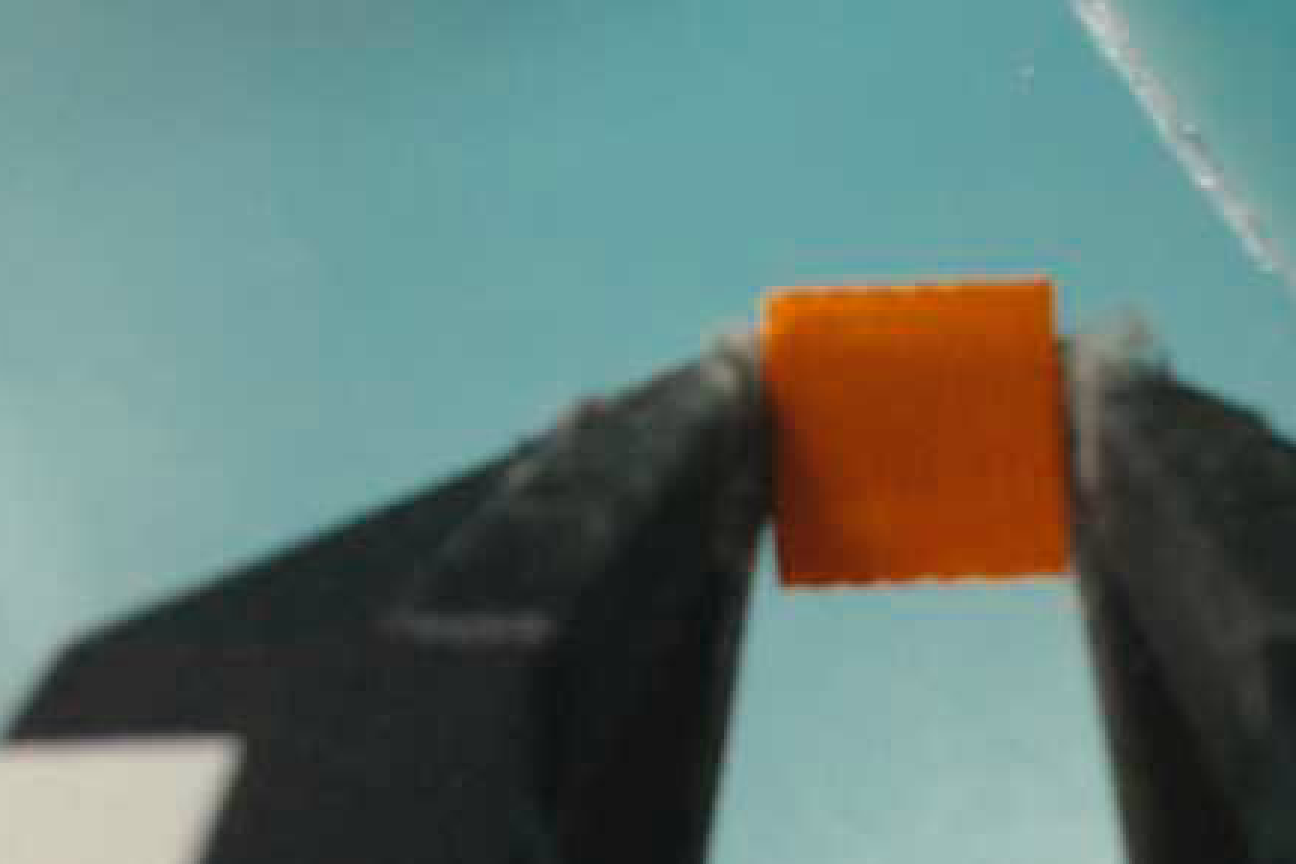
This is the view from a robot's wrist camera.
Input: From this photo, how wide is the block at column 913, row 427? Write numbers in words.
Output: Two centimetres.
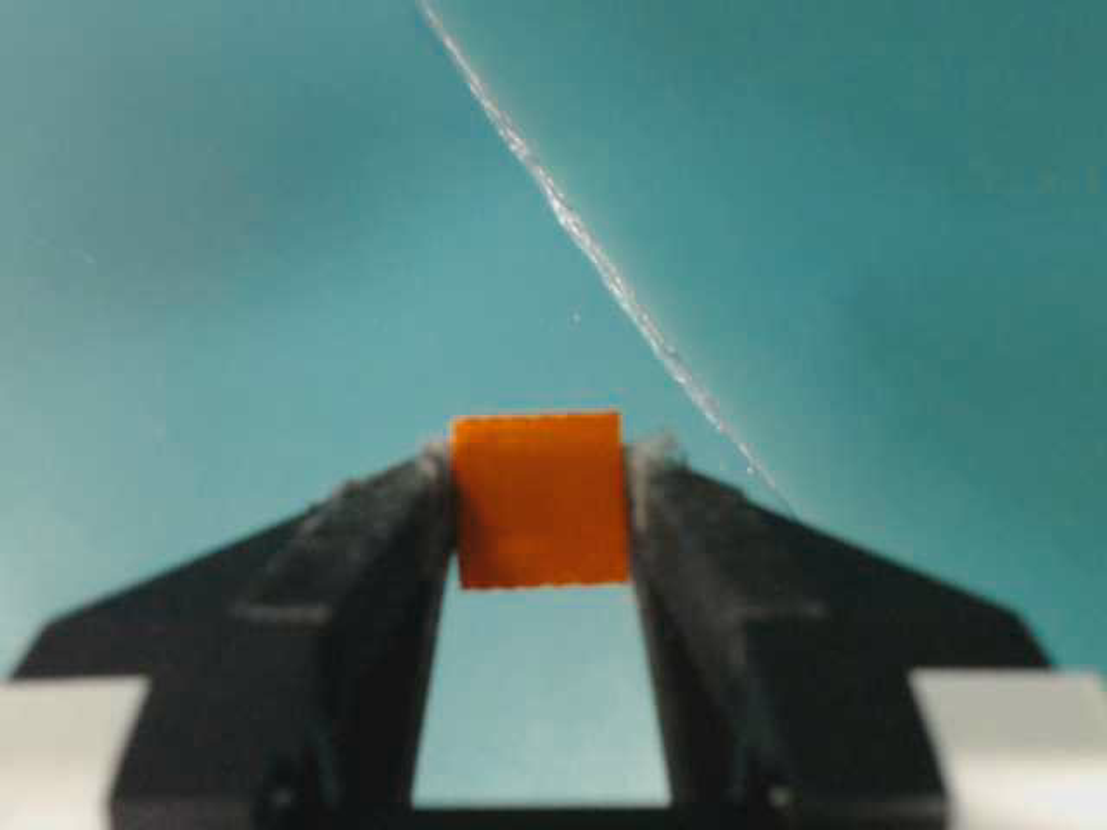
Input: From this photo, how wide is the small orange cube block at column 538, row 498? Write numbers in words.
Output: Two centimetres.
